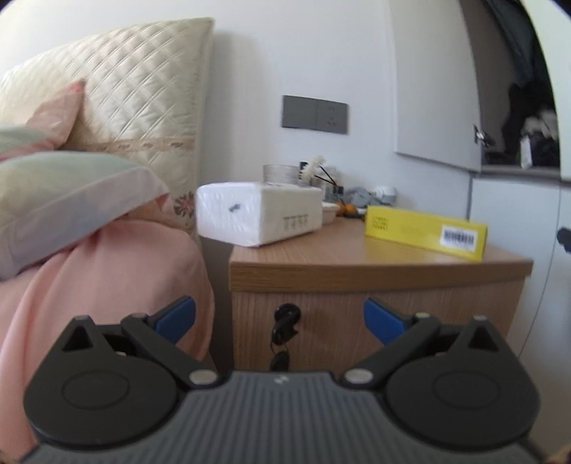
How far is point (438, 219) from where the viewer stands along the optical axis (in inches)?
10.47

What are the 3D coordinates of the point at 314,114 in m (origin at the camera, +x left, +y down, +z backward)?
(-0.078, -0.306, -0.610)

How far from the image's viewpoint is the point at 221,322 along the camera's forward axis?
642 mm

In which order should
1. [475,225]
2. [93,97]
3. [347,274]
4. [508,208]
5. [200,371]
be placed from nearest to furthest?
[200,371], [347,274], [475,225], [93,97], [508,208]

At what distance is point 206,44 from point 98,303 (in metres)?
0.579

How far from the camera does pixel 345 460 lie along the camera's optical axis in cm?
3.4

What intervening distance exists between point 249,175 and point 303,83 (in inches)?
10.89

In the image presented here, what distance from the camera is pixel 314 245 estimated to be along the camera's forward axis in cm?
26.9

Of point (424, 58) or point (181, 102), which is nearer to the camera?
point (181, 102)

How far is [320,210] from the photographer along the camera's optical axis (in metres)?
0.337

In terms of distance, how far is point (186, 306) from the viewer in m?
0.119

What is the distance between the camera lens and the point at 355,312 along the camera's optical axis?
0.749ft

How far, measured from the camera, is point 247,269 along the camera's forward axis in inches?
7.91

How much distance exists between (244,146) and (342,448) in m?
0.634

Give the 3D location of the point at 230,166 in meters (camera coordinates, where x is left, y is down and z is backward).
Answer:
(0.127, -0.170, -0.612)

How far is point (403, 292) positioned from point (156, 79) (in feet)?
1.843

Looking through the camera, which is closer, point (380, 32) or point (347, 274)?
point (347, 274)
